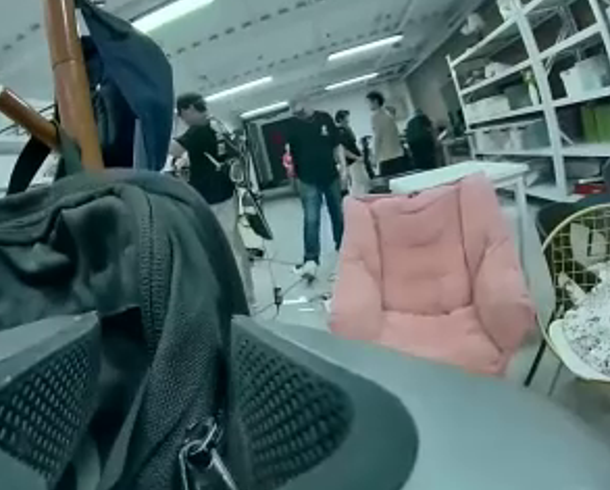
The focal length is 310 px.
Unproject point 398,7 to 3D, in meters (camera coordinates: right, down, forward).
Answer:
(1.713, -3.361, 4.187)

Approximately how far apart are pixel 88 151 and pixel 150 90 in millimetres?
85

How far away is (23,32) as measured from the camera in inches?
65.03

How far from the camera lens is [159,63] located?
10.04 inches

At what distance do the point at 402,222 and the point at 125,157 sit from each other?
1336 millimetres

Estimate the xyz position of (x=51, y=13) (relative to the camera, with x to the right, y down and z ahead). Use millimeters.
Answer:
(-231, -226, 181)

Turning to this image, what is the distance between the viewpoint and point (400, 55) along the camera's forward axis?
18.032 ft

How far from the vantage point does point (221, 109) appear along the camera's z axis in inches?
197.41

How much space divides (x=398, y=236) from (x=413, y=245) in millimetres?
69

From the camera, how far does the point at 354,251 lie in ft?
4.584

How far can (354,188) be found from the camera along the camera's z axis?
15.972ft

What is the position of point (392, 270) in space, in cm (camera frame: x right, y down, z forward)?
(36.4, 10.7, 142.7)

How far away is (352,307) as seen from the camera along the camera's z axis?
3.889 feet

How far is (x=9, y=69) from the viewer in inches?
74.17

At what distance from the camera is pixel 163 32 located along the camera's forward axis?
2.824 meters
